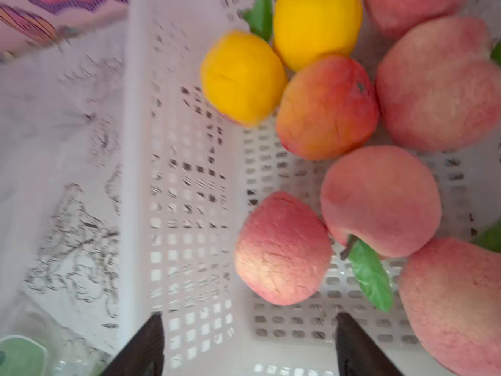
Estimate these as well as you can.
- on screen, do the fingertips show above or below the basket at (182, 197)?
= below
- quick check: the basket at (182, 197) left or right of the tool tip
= left
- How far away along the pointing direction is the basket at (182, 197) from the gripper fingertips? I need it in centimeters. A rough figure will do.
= 10
